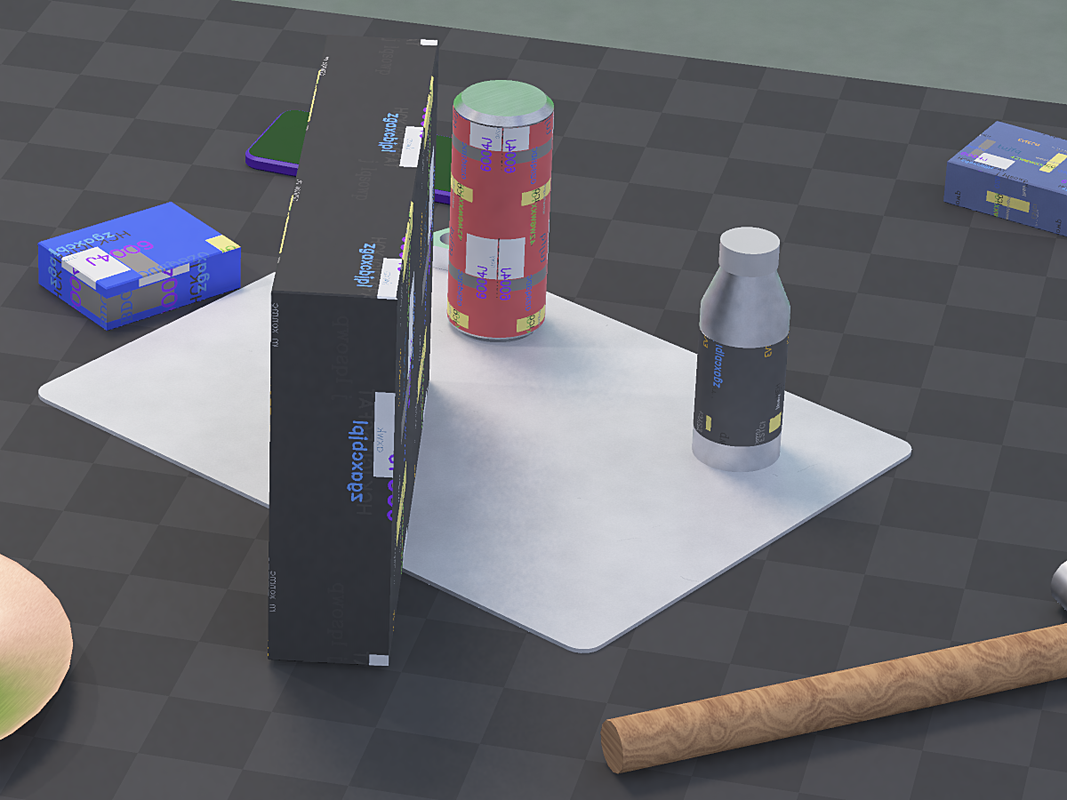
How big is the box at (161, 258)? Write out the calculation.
Actual size ≈ 10.0 cm
Endpoints: (52, 292), (228, 238)
Size in the image = √((228 - 52)² + (292 - 238)²) = 184 px
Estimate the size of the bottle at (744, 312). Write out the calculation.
Actual size ≈ 12.7 cm
Endpoints: (734, 471), (750, 227)
Size in the image = √((750 - 734)² + (471 - 227)²) = 245 px
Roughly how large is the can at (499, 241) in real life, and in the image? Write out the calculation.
Actual size ≈ 14.1 cm
Endpoints: (496, 342), (504, 80)
Size in the image = √((504 - 496)² + (342 - 80)²) = 262 px
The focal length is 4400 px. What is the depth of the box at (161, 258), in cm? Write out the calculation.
Distance from the camera = focal length · actual size / size in the image = 4400 · 10.0 / 184 = 239.1 cm
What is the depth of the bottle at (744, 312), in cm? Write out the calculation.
Distance from the camera = focal length · actual size / size in the image = 4400 · 12.7 / 245 = 228.1 cm
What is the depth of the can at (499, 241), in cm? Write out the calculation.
Distance from the camera = focal length · actual size / size in the image = 4400 · 14.1 / 262 = 236.8 cm
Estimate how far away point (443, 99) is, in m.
2.631
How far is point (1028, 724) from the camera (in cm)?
205.3
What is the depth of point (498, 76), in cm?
266.2
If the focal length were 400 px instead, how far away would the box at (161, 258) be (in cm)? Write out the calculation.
Distance from the camera = focal length · actual size / size in the image = 400 · 10.0 / 184 = 21.7 cm
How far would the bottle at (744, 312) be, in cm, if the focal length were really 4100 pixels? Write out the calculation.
Distance from the camera = focal length · actual size / size in the image = 4100 · 12.7 / 245 = 212.5 cm
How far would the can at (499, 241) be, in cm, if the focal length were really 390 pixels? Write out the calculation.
Distance from the camera = focal length · actual size / size in the image = 390 · 14.1 / 262 = 21.0 cm
